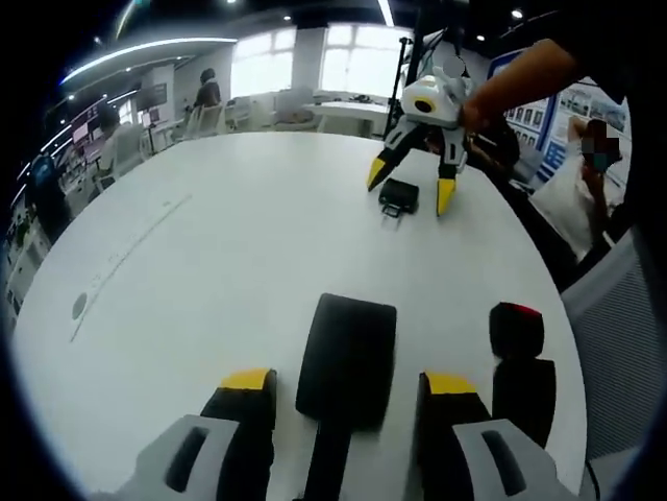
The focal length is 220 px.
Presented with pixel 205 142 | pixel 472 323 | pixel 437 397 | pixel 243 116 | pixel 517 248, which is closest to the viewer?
pixel 437 397

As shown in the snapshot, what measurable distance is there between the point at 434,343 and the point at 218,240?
0.230 meters

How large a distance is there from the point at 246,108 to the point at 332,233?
4.156 m

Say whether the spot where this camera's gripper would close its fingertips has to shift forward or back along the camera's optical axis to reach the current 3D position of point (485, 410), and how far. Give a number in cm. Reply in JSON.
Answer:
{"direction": "back", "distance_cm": 5.3}

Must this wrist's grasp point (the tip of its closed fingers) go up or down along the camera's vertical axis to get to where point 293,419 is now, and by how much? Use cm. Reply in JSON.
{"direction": "down", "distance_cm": 3.1}

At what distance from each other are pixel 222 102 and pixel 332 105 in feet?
4.772

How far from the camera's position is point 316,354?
0.112 m

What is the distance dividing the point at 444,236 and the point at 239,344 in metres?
0.242

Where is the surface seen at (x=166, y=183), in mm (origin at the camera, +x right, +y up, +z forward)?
(-377, 182, 327)

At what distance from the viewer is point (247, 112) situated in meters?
2.857

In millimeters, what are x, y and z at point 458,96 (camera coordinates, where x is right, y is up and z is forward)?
(150, 228, 195)

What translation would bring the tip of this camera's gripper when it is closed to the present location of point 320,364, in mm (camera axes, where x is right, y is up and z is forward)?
(-16, 8, -7)

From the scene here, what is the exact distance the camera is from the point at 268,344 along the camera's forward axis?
141mm

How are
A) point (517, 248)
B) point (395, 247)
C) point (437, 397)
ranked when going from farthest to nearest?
point (517, 248)
point (395, 247)
point (437, 397)

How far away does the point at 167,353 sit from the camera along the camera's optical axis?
4.73 inches

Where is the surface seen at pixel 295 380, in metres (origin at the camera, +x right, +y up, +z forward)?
(-0.031, -0.071, 0.125)

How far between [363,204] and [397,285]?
13.6cm

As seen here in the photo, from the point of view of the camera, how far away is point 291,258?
7.86 inches

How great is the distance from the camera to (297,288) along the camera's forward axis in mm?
176

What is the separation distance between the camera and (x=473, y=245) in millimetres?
241

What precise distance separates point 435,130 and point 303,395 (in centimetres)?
35.1

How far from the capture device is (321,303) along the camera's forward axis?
0.131 m

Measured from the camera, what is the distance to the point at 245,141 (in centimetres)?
51.5

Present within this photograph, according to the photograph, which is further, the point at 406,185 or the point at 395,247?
the point at 406,185

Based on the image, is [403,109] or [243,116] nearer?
[403,109]

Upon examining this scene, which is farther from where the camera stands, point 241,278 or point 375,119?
point 375,119

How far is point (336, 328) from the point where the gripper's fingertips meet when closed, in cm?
2.7
